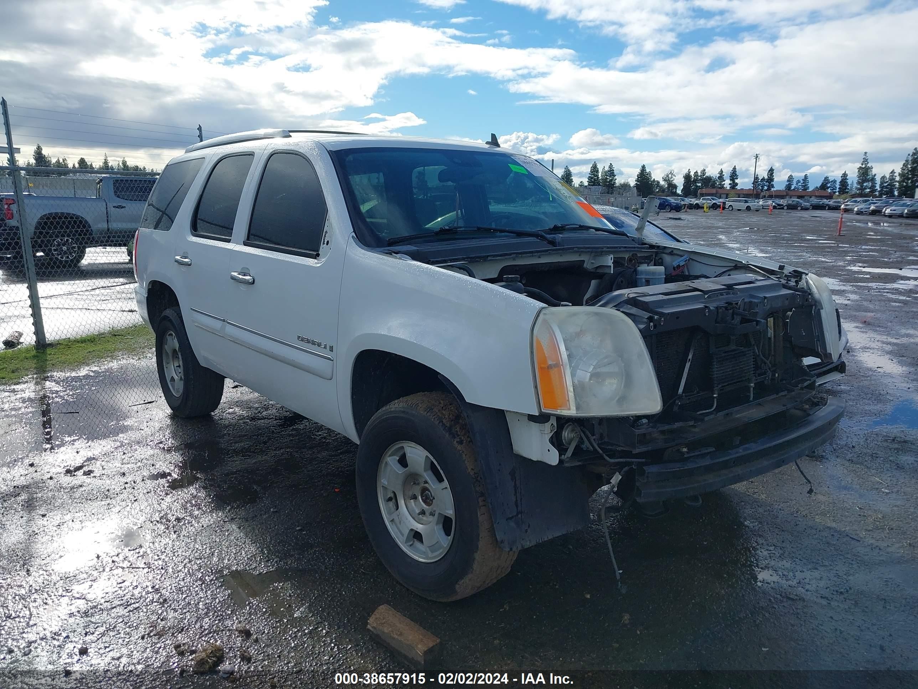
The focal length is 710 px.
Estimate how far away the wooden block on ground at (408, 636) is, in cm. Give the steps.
Endpoints: (371, 615), (437, 660)
Real size ≈ 31.5 cm
Size in pixels = √((437 − 371)² + (660 − 615)²) = 80 px
Distance = focal length × real size ÷ size in pixels = 710 × 31.5 ÷ 80 = 279.6 cm
